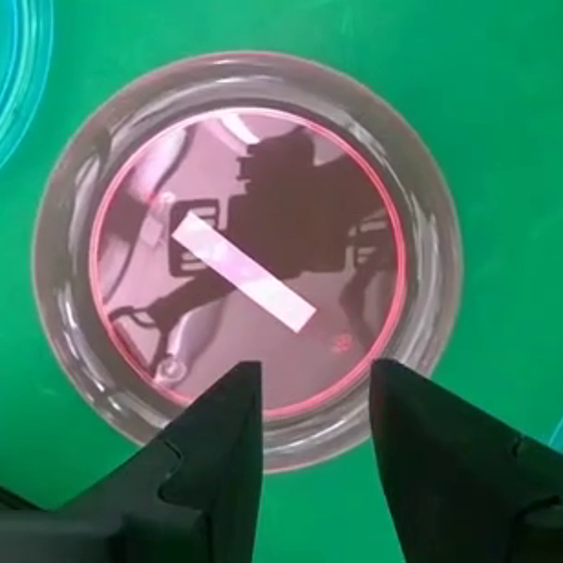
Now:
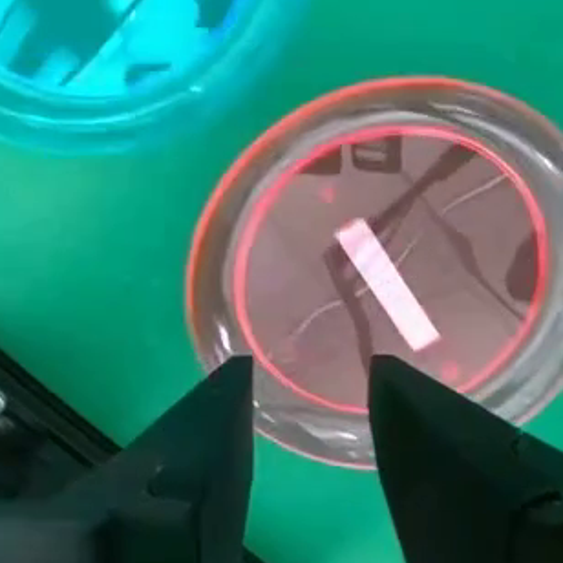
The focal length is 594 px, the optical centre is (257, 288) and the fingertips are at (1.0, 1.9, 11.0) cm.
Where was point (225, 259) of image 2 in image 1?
[77, 288]
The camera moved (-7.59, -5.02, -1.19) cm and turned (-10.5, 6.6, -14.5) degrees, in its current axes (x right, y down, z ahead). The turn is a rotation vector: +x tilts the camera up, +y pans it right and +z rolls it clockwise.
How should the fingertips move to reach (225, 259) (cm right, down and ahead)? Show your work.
In image 1: (77, 288)
Lens distortion: small
Corrected for the turn = (77, 288) rotated by (10.5, -6.6, 14.5) degrees = (15, 119)
Shift in x = 15 − 225 = -210 px
Pixels from centre = 15 − 257 = -242 px
Depth = (focal length × move right − pixels from centre × move ahead) / shift = (594 × (-7.59) − (-242) × (-1.19)) / (-210) = (-4508.46 − 287.98) / (-210) = -4796.44 / (-210) = 22.8 cm
Right of the camera = (x − centre x) × depth / focal length = (225 − 257) × 22.8 / 594 = -1.2 cm
Down from the camera = (y − centre y) × depth / focal length = (259 − 288) × 22.8 / 594 = -1.1 cm
Offset = (right, down, depth) − fingertips = (-1.2, -1.1, 22.8) − (1.0, 1.9, 11.0) = (-2.2, -3.0, 11.8) cm
Between the fingers? no
